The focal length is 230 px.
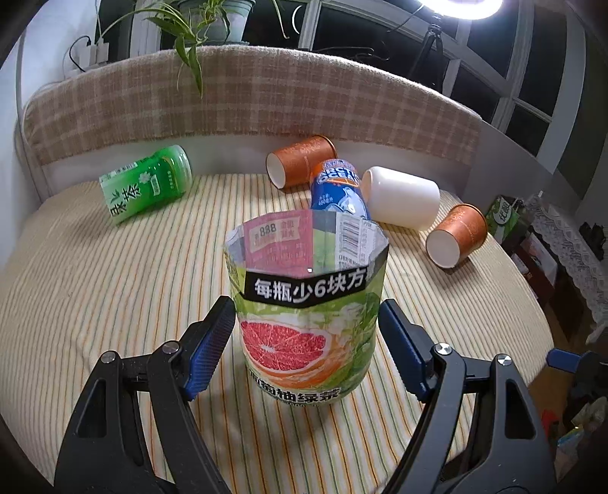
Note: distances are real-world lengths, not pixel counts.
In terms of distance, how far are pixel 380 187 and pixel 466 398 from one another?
0.833 feet

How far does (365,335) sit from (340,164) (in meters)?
0.221

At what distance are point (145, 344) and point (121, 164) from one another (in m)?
0.302

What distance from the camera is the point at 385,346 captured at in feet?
0.589

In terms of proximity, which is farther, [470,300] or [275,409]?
[470,300]

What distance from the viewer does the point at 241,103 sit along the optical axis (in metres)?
0.281

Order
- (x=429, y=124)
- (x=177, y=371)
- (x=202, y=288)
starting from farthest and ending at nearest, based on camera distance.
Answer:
(x=429, y=124) → (x=202, y=288) → (x=177, y=371)

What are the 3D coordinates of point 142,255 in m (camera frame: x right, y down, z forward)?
(-0.167, 0.016, 0.201)

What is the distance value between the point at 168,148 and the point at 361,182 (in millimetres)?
255

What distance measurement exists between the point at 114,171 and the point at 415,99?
0.467m

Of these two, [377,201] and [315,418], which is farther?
[377,201]

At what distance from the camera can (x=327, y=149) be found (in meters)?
0.314

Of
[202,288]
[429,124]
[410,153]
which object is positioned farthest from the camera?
[410,153]

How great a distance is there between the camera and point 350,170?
0.273m

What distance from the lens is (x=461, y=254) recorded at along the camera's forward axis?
233 mm

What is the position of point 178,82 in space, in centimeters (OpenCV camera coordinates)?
(-17.0, -21.3, 22.8)

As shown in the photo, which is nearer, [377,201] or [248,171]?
[377,201]

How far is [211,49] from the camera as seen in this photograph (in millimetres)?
213

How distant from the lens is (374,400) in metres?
0.143

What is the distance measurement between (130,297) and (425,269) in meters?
0.320

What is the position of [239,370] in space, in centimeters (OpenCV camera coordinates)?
(-4.7, 9.5, 14.8)

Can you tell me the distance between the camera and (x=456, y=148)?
40.8 centimetres

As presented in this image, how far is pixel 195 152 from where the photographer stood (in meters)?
0.313
